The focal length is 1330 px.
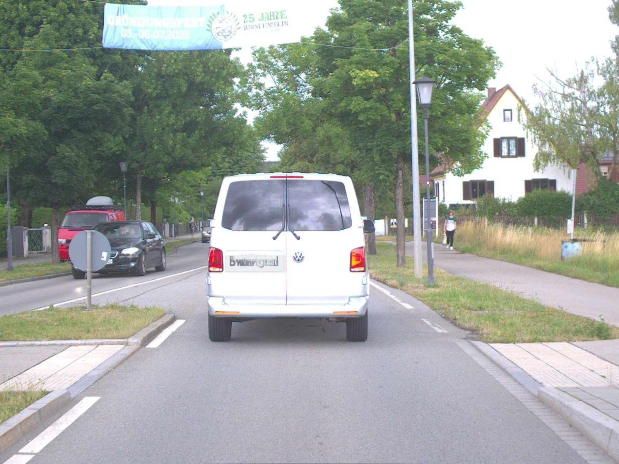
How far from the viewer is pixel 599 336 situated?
15389 millimetres

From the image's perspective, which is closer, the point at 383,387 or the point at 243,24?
the point at 383,387

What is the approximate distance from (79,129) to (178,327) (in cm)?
2317

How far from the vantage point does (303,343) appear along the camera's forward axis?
15.4 meters

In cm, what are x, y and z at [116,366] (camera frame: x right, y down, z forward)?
(-188, 130, 1291)

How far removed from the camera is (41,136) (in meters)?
33.4

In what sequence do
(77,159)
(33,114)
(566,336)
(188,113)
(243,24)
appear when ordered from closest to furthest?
(566,336) < (243,24) < (33,114) < (77,159) < (188,113)

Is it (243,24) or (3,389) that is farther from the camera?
(243,24)

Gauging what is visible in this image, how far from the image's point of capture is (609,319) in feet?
61.3

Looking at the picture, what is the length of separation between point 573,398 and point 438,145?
76.5 feet

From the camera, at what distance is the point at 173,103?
58.3m

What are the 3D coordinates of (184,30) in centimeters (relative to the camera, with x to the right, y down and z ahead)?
(-280, -448, 2969)

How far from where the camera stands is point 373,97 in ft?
109

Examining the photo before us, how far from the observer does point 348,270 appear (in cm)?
1442

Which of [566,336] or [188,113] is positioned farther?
[188,113]

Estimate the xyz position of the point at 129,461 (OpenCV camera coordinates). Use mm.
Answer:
(-1119, 1420, 8237)

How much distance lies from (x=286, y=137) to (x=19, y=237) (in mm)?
11647

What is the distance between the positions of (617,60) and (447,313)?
192 ft

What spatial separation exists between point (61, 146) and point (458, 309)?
67.2ft

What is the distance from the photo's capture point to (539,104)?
262 feet

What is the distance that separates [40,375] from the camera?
12260mm

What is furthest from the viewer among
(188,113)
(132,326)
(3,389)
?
(188,113)

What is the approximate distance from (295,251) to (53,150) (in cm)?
2536
